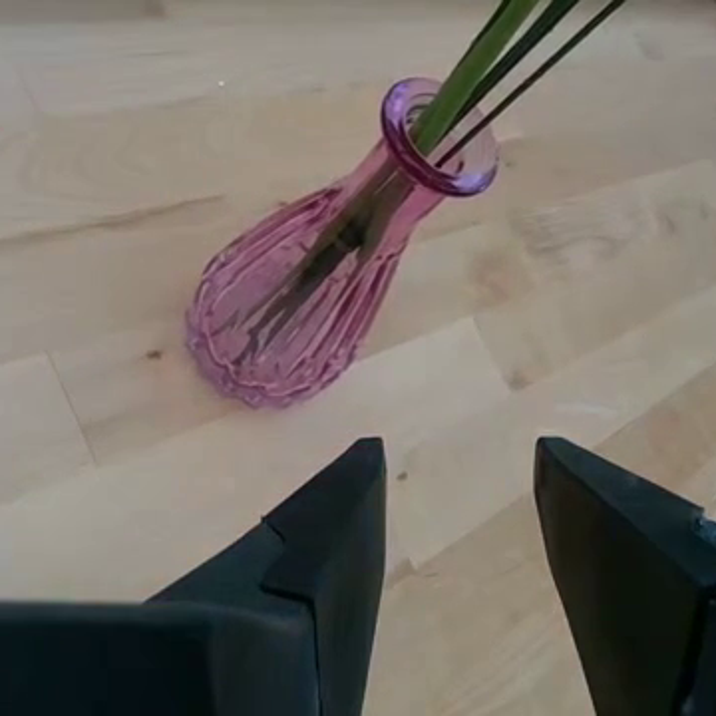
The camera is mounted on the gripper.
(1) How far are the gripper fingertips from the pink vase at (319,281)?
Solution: 11.8 cm
